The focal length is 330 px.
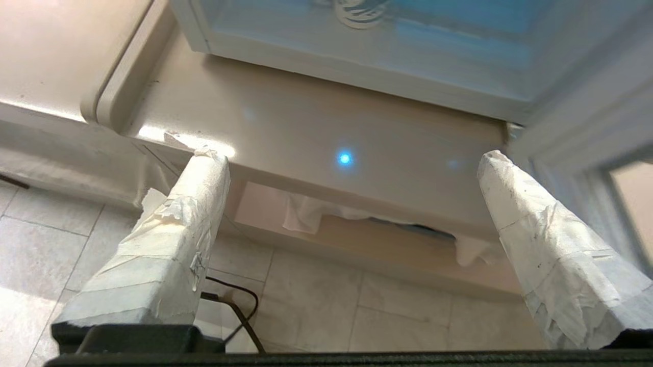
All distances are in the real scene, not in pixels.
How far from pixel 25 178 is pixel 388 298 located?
1150 millimetres

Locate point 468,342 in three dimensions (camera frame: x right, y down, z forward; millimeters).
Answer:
(475, 533, 1107)

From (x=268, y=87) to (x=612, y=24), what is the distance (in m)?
0.306

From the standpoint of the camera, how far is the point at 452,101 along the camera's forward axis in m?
0.345

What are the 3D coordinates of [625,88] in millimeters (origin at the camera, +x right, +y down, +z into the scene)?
(198, -64, 217)

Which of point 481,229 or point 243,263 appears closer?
point 481,229

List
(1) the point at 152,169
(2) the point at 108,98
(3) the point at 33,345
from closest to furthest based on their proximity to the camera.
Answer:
(2) the point at 108,98
(1) the point at 152,169
(3) the point at 33,345

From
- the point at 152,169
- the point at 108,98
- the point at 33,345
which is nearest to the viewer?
the point at 108,98

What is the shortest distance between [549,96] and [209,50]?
1.138 ft

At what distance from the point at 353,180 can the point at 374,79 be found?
0.352 ft

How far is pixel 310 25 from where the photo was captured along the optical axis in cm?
33.5

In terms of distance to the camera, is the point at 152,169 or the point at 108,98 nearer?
the point at 108,98

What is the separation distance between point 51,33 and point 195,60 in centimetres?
17.2

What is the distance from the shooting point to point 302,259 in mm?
1195

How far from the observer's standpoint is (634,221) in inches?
10.12

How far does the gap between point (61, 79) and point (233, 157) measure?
21.7 centimetres

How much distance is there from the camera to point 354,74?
1.124 ft

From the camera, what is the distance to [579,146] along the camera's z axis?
0.865 feet

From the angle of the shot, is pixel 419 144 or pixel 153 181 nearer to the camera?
pixel 419 144

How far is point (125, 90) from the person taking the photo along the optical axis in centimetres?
33.9

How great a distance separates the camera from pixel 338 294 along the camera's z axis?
1.161 metres

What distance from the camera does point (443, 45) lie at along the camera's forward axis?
332 mm

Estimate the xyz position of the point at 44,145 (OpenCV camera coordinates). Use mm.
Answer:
(-706, -99, 812)
